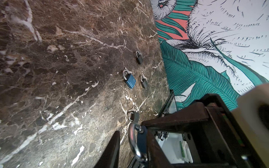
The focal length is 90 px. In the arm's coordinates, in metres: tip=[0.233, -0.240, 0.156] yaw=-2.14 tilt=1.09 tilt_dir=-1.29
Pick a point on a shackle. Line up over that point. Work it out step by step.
Shackle: pixel (133, 143)
Spot straight below the gripper: (71, 123)
Error right in the image ≈ -0.007 m (measured in the arm's xy plane; from this camera angle, the point appears right of the landing spot)
Error up in the image ≈ -0.003 m
Image right, in the arm's axes = (cos(yaw), sin(yaw)) = (cos(-2.14), sin(-2.14)) = (-0.539, -0.842)
Image up, in the arm's axes = (-sin(yaw), cos(yaw)) = (0.842, -0.539)
Move = error right × image right + error up × image up = -0.007 × (-0.539, -0.842) + (-0.003) × (0.842, -0.539) = (0.001, 0.008) m
Target = tip + move = (0.233, -0.240) + (0.001, 0.008) = (0.234, -0.232) m
Distance to move = √(0.001² + 0.008²) = 0.008 m
Lined up before moving (within 0.02 m)? 0.008 < 0.02, so yes
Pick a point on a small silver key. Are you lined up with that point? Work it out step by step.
Small silver key: pixel (134, 108)
Spot straight below the gripper: (71, 123)
Error right in the image ≈ 0.201 m
Error up in the image ≈ 0.025 m
Image right, in the arm's axes = (cos(yaw), sin(yaw)) = (cos(-2.14), sin(-2.14)) = (-0.539, -0.842)
Image up, in the arm's axes = (-sin(yaw), cos(yaw)) = (0.842, -0.539)
Move = error right × image right + error up × image up = 0.201 × (-0.539, -0.842) + 0.025 × (0.842, -0.539) = (-0.087, -0.183) m
Target = tip + move = (0.233, -0.240) + (-0.087, -0.183) = (0.146, -0.423) m
Distance to move = √((-0.087)² + (-0.183)²) = 0.203 m
Lined up (within 0.02 m)? 0.203 ≥ 0.02, so no
